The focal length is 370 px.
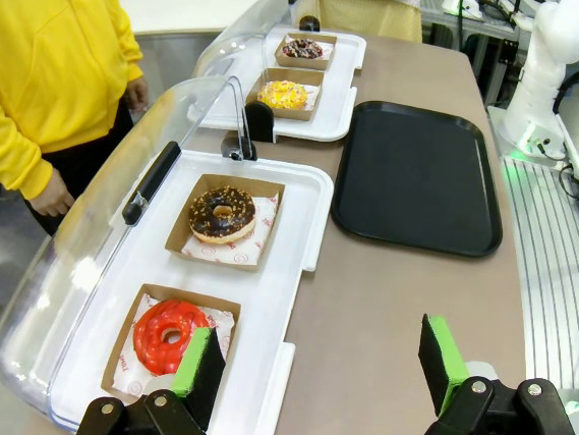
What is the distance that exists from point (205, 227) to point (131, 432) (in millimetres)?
405

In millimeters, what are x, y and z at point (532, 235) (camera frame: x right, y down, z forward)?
(512, 34, 658)

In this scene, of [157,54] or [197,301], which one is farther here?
[157,54]

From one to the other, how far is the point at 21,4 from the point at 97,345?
1.825ft

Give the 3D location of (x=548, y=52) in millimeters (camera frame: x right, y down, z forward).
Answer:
(591, -388, 636)

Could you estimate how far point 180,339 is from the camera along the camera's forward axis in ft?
1.28

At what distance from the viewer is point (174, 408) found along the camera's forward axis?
90mm

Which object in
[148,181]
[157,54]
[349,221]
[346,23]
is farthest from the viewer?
[346,23]

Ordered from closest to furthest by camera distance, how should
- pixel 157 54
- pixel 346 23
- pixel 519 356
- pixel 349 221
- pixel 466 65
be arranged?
1. pixel 519 356
2. pixel 349 221
3. pixel 466 65
4. pixel 157 54
5. pixel 346 23

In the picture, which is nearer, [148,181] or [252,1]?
[148,181]

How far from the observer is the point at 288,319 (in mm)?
418

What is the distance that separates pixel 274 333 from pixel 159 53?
3.701 ft

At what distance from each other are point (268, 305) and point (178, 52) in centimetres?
104.3

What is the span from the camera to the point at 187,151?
23.80 inches

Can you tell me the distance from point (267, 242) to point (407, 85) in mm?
541

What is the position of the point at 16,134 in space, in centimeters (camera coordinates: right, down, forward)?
(-48.4, -15.1, 51.6)

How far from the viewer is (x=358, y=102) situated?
0.73 metres

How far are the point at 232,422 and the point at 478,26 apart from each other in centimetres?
211.2

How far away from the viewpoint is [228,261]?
0.48m

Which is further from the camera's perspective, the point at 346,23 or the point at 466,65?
the point at 346,23

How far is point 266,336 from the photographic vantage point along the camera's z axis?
16.32 inches

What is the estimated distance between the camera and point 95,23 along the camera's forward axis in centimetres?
58.4

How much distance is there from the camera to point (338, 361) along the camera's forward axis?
1.306 ft
